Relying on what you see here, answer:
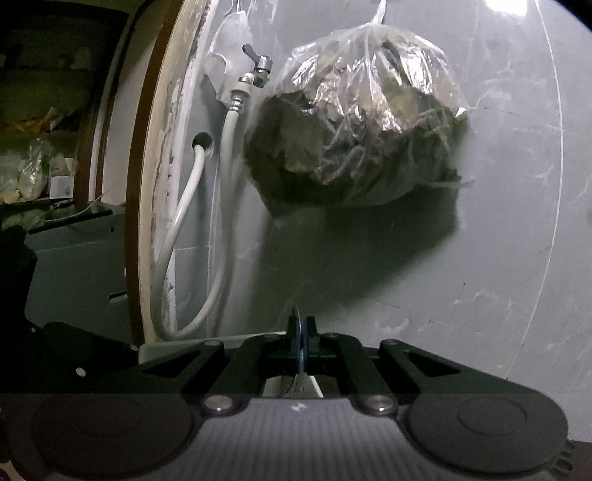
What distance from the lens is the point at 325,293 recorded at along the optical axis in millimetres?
449

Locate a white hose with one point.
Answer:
[178,222]

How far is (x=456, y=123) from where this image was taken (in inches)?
8.49

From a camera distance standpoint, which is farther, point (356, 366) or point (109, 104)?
point (109, 104)

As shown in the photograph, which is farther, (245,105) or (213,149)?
(213,149)

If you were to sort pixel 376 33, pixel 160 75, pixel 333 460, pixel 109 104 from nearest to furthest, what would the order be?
1. pixel 333 460
2. pixel 376 33
3. pixel 160 75
4. pixel 109 104

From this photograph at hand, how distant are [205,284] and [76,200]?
1242 mm

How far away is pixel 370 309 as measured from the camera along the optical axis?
406 mm

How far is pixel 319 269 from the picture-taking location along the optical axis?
450mm

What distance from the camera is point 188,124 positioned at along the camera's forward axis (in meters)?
0.481

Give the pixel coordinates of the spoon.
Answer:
[296, 320]

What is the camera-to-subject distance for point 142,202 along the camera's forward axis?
0.491 meters

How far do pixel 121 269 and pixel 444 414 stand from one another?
97.4 cm

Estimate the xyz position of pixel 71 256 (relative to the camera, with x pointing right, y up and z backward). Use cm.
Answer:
(-70.1, -0.7, -62.9)

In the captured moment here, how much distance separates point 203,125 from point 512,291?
61.7 cm

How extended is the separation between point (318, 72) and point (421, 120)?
11.4 centimetres

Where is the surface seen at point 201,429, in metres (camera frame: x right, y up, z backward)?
(-0.020, -0.034, -0.044)

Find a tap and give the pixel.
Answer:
[261,69]

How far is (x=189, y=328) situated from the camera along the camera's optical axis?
1.645 feet

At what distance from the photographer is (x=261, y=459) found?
3.8 cm
